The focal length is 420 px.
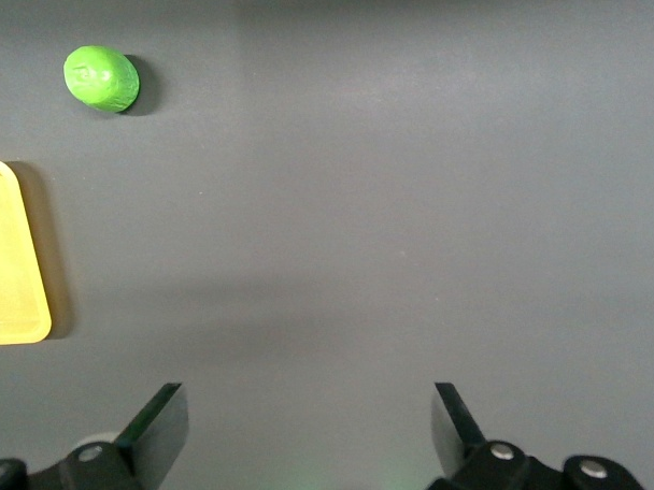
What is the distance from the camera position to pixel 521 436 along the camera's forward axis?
641 millimetres

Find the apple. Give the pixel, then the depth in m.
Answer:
[101,77], 0.481 m

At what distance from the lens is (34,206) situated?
1.910ft

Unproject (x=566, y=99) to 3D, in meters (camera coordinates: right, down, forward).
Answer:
(0.306, -0.187, 0.529)

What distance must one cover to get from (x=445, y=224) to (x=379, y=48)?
0.798 ft

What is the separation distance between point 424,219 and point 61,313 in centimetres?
54.8

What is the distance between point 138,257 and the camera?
0.59 m

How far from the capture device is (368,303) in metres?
0.60

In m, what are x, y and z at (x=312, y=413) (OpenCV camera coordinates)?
(-0.023, 0.262, 0.641)

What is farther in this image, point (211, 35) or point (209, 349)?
point (209, 349)

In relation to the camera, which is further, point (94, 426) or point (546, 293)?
point (94, 426)

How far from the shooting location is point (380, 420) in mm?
641

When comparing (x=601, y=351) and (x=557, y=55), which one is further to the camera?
(x=601, y=351)

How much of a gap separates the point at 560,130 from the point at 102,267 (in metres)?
0.66

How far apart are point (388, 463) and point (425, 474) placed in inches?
2.48

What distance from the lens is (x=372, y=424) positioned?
643 mm

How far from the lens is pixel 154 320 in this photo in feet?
2.02

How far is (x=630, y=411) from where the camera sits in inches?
24.61
